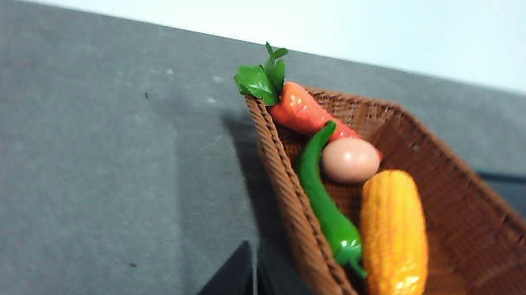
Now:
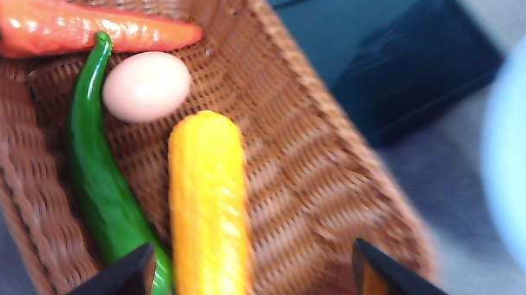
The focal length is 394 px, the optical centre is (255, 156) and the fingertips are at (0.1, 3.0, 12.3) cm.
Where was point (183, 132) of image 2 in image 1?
[380, 175]
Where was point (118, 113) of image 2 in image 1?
[329, 169]
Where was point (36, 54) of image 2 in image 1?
[293, 118]
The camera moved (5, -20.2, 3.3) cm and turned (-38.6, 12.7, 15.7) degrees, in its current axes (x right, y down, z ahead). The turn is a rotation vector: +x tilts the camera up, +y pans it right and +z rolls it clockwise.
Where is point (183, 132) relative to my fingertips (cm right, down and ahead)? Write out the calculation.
Match in image 1: (380, 175)
Lens distortion: small
Without the rotation = (380, 175) rotated by (38.6, -12.7, -15.7) degrees = (264, -152)
Shift in y = -152 - 132 = -284 px
Pixels from centre = -152 - 156 = -308 px
Depth = (focal length * move down - pixels from centre * move ahead) / shift = (394 * (-20.2) - (-308) * 3.3) / (-284) = (-7958.8 - (-1016.4)) / (-284) = -6942.4 / (-284) = 24.4 cm
Right of the camera = (x - centre x) * depth / focal length = (183 - 255) * 24.4 / 394 = -4.5 cm
Down from the camera = (y - centre y) * depth / focal length = (132 - 156) * 24.4 / 394 = -1.5 cm
Offset = (right, down, depth) - fingertips = (-4.5, -1.5, 24.4) - (0.1, 3.0, 12.3) = (-4.6, -4.5, 12.1) cm
Between the fingers? no
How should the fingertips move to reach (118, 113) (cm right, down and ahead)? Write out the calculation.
Match in image 1: (329, 169)
Lens distortion: small
Without the rotation = (329, 169) rotated by (38.6, -12.7, -15.7) degrees = (203, -147)
Shift in y = -147 - 113 = -260 px
Pixels from centre = -147 - 156 = -303 px
Depth = (focal length * move down - pixels from centre * move ahead) / shift = (394 * (-20.2) - (-303) * 3.3) / (-260) = (-7958.8 - (-999.9)) / (-260) = -6958.9 / (-260) = 26.8 cm
Right of the camera = (x - centre x) * depth / focal length = (118 - 255) * 26.8 / 394 = -9.3 cm
Down from the camera = (y - centre y) * depth / focal length = (113 - 156) * 26.8 / 394 = -2.9 cm
Offset = (right, down, depth) - fingertips = (-9.3, -2.9, 26.8) - (0.1, 3.0, 12.3) = (-9.4, -5.9, 14.5) cm
Between the fingers? no
